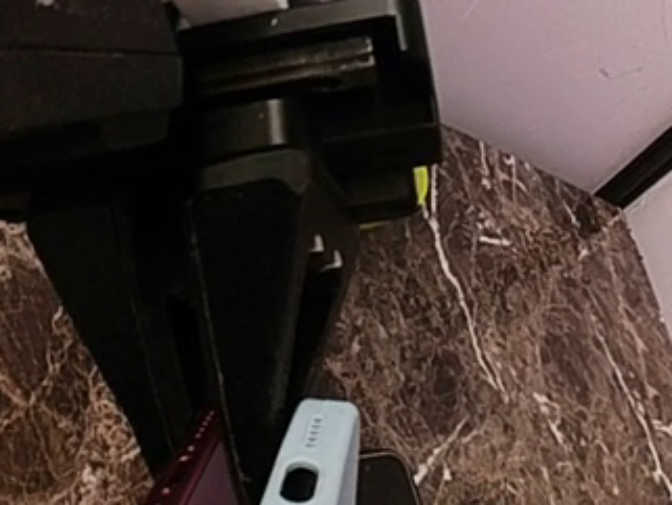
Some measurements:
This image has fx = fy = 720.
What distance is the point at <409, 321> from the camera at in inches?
19.3 inches

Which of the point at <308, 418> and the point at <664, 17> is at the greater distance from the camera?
the point at <664, 17>

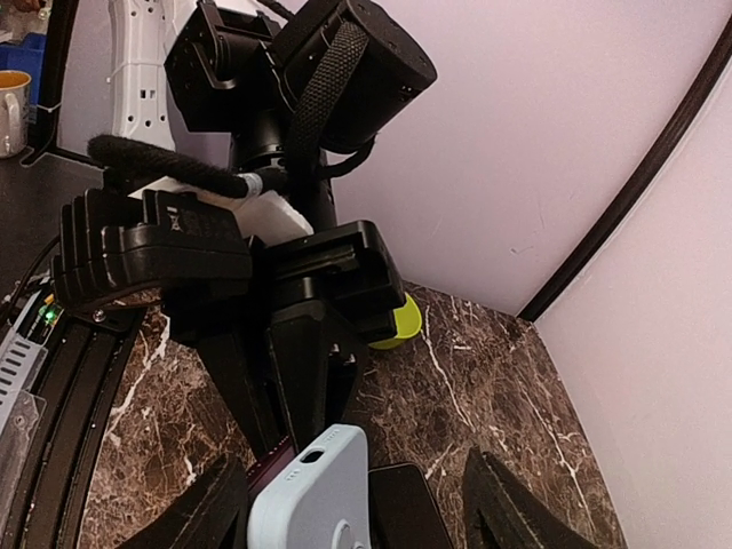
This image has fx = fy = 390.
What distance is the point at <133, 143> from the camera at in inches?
3.1 inches

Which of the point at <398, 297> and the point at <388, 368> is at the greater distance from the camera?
the point at <388, 368>

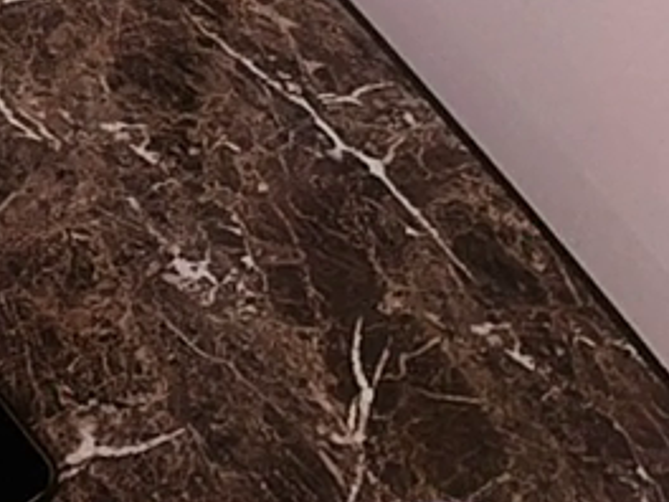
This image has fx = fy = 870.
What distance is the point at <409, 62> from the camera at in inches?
27.3 inches

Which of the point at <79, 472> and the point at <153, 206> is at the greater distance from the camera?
the point at <153, 206>

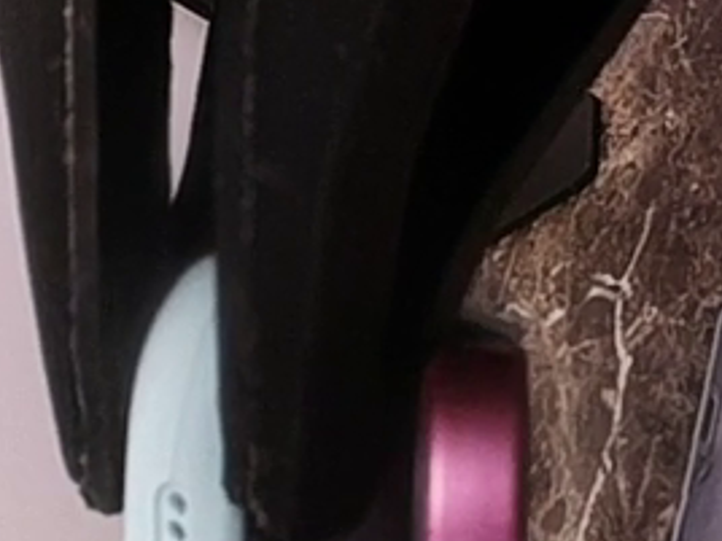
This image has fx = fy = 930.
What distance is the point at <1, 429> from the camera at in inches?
25.2 inches

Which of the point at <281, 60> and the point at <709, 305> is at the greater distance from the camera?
the point at <709, 305>

